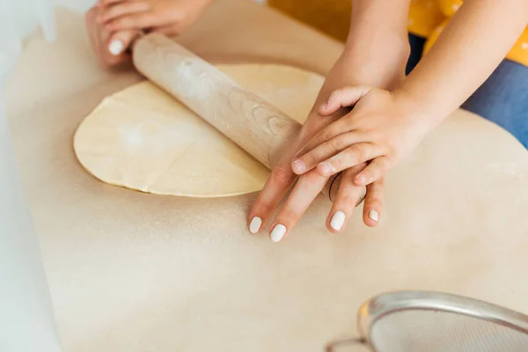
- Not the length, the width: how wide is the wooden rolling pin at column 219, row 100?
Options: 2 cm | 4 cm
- 4 cm
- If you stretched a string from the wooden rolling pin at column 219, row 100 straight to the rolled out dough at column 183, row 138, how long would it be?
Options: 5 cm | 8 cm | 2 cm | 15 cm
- 5 cm
